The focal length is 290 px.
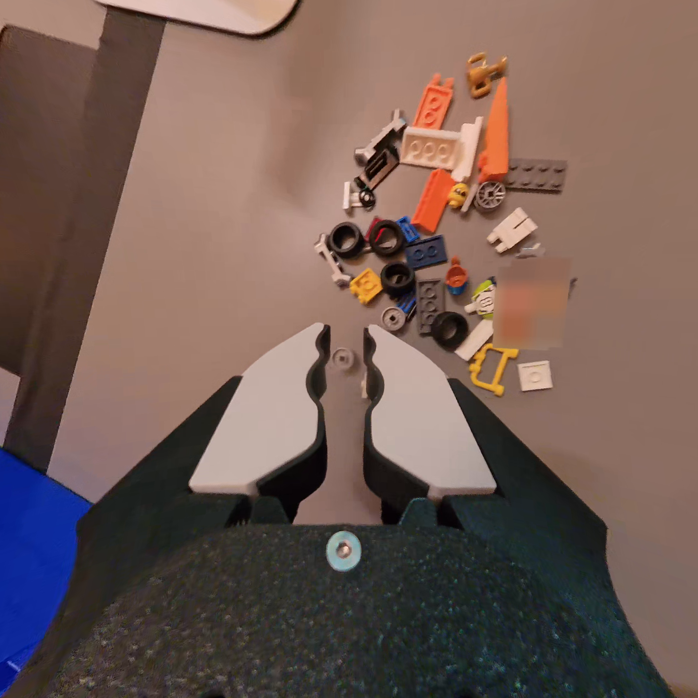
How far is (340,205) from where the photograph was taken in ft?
0.620

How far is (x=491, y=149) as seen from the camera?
0.515 ft

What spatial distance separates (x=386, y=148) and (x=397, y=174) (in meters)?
0.016

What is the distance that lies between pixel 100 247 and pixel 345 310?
0.194 m

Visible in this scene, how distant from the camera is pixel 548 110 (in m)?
0.165

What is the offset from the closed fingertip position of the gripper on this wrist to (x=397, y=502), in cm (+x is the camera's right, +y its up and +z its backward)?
(1.3, -4.7, 7.2)

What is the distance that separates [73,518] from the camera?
220mm

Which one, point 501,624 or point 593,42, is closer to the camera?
point 501,624

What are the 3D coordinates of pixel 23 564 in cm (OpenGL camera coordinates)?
(-19.8, -13.1, -17.8)

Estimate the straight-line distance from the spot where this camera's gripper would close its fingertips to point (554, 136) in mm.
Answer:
162

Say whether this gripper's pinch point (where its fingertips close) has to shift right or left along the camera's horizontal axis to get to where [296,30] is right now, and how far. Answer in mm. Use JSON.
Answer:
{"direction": "left", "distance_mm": 32}

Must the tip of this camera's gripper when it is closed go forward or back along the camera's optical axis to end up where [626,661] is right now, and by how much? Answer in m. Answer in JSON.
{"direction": "back", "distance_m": 0.102}

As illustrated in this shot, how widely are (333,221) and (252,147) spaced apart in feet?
0.248

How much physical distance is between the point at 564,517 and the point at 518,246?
158 mm

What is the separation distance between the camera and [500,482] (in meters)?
0.064

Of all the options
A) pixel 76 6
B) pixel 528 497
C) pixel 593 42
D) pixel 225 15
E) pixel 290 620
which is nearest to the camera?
pixel 290 620

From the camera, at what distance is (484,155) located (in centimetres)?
16.0

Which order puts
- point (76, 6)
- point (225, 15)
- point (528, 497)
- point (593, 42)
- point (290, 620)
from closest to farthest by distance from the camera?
point (290, 620) < point (528, 497) < point (593, 42) < point (225, 15) < point (76, 6)

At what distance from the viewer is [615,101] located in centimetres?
15.9

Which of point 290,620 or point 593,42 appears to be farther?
point 593,42

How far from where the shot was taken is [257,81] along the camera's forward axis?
0.192 meters

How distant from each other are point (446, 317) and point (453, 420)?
0.334 ft

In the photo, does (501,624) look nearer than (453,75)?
Yes

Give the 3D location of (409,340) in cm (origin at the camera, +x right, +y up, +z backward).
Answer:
(3.9, 0.5, -18.8)

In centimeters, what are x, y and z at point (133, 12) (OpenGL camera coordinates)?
(-14.9, 23.2, -20.2)

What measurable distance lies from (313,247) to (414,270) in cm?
6.8

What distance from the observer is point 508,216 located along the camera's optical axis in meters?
0.172
